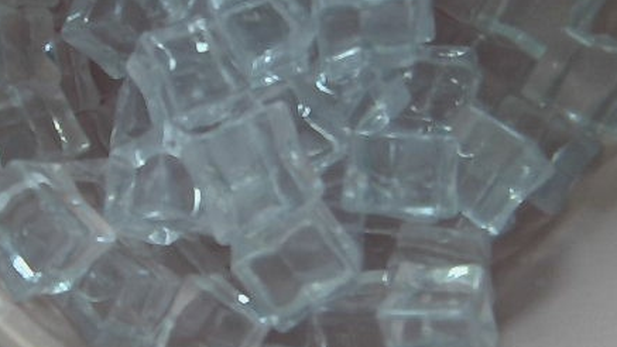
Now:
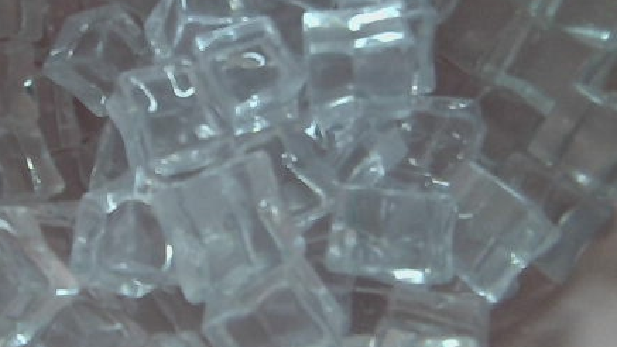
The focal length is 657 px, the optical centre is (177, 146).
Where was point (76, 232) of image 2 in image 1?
[106, 186]
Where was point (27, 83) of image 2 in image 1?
[47, 48]
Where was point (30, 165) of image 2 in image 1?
[57, 126]
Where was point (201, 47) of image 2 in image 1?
[215, 5]
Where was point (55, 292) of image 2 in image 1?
[96, 240]
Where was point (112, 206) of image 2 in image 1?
[140, 161]
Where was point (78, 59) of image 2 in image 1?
[94, 23]
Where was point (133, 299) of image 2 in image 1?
[161, 247]
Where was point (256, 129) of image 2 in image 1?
[268, 83]
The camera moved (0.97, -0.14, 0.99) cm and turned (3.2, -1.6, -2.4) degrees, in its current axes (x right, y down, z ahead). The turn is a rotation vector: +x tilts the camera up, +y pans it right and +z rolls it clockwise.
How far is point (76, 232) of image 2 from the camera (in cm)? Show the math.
In image 1: (106, 186)
Lens distortion: small
With the camera's turn undone = (106, 186) rotated by (-3.2, 1.6, 2.4) degrees = (122, 220)
Shift in x = 122 - 76 = 46 px
Pixels from centre = 122 - 177 = -55 px
Depth = (focal length * move right - pixels from centre * move ahead) / shift = (657 * 0.97 - (-55) * 0.99) / 46 = (637.29 - (-54.45)) / 46 = 691.74 / 46 = 15.0 cm
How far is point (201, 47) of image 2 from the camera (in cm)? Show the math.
In image 1: (215, 5)
Lens distortion: small
With the camera's turn undone = (215, 5) rotated by (-3.2, 1.6, 2.4) degrees = (238, 45)
Shift in x = 238 - 201 = 37 px
Pixels from centre = 238 - 177 = 61 px
Depth = (focal length * move right - pixels from centre * move ahead) / shift = (657 * 0.97 - 61 * 0.99) / 37 = (637.29 - 60.39) / 37 = 576.9 / 37 = 15.6 cm
